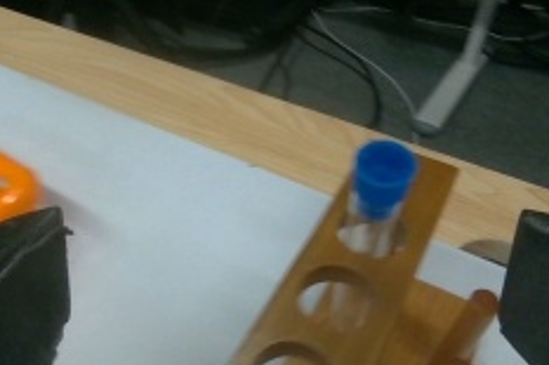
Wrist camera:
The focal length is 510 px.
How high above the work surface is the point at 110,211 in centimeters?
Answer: 0.0 centimeters
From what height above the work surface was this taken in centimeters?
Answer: 21.3 centimeters
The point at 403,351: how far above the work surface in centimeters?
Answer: 1.6 centimeters
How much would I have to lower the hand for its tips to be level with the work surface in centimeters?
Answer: 12.7 centimeters
